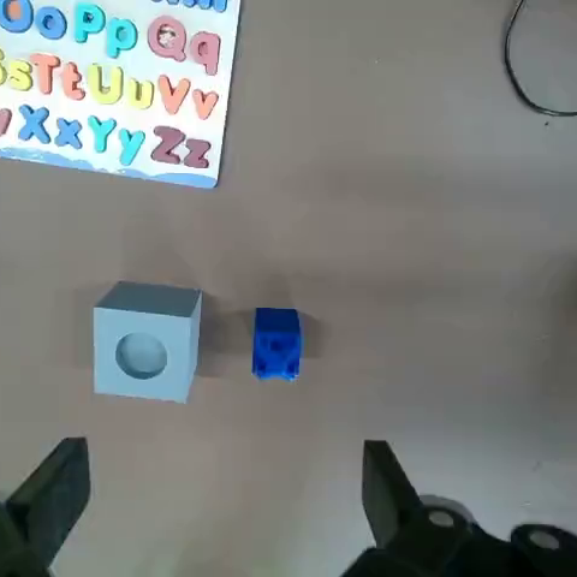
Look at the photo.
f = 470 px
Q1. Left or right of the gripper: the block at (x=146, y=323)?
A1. Left

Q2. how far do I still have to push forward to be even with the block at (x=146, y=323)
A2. ~10.8 in

